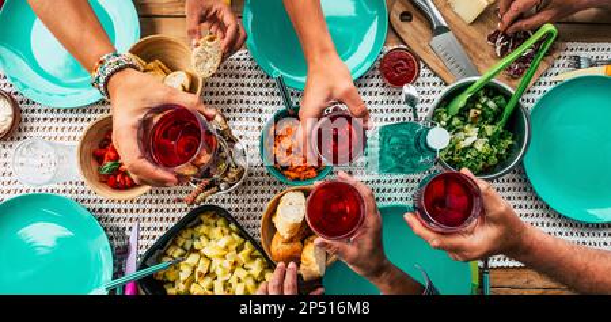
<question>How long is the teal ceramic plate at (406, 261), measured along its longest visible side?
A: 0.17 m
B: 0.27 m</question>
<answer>B</answer>
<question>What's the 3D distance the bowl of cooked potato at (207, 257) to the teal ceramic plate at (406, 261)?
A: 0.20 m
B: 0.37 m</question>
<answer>B</answer>
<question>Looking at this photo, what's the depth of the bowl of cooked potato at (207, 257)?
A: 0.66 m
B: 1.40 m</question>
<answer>B</answer>
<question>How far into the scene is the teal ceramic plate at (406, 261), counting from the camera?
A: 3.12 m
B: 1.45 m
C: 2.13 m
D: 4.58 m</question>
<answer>B</answer>
